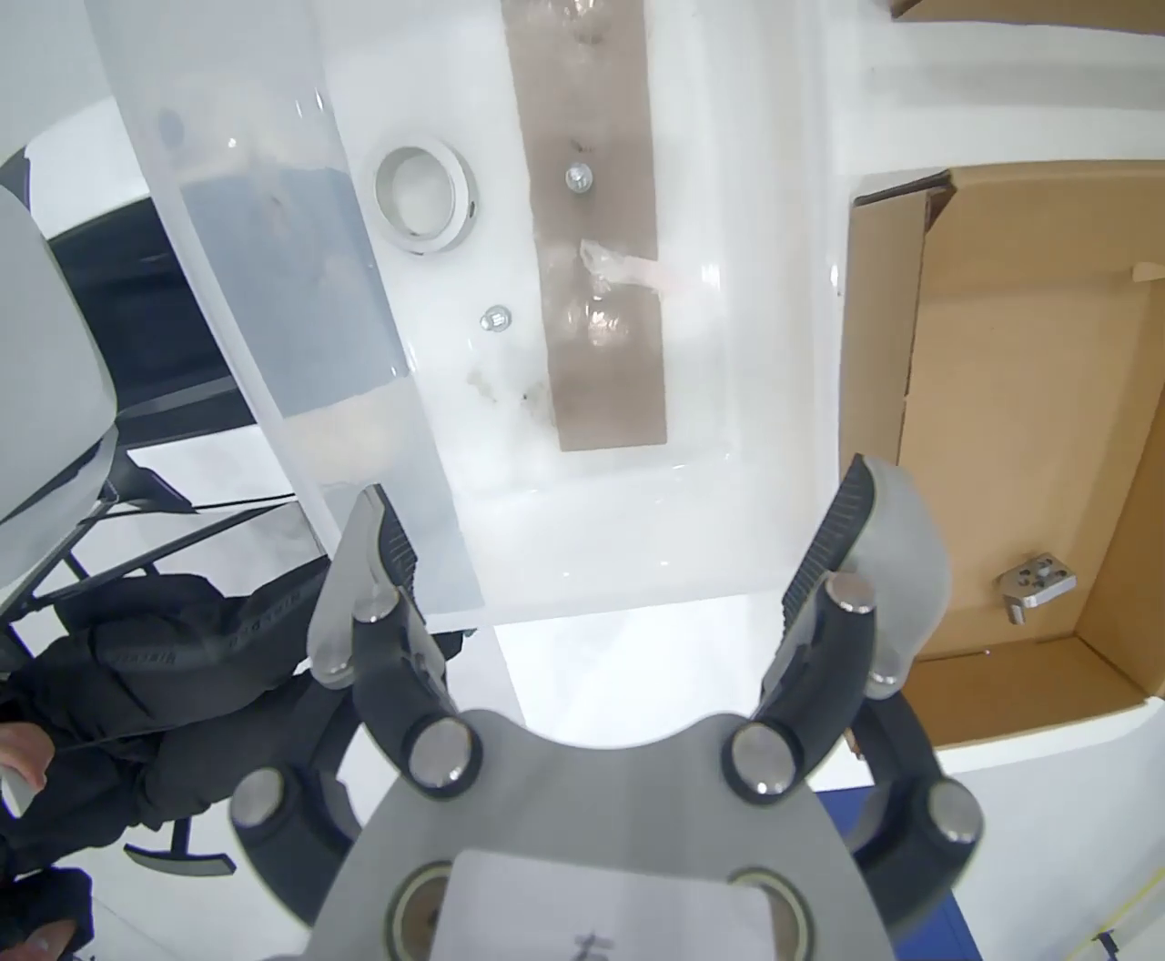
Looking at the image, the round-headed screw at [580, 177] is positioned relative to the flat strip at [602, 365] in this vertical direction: up.
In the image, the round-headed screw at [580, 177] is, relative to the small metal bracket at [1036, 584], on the left.
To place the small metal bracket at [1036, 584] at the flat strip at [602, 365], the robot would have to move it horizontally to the left in the image.
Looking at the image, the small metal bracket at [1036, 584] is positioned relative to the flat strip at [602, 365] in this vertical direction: down.
